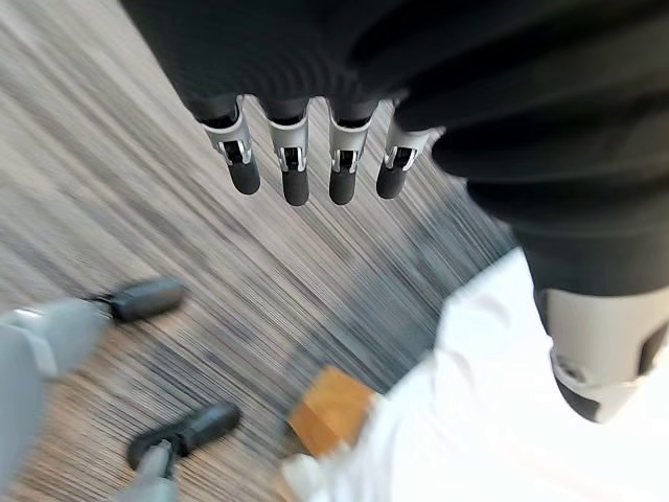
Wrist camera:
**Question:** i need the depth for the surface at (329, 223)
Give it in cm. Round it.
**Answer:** 67 cm

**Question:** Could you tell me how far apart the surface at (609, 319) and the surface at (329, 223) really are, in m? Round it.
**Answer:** 0.62 m

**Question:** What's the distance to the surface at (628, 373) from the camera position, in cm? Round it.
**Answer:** 8 cm

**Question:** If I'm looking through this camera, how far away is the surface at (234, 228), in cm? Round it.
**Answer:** 60 cm

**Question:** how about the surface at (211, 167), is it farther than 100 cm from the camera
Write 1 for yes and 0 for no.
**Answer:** 0

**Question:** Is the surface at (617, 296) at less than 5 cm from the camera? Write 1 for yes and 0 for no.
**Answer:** 0

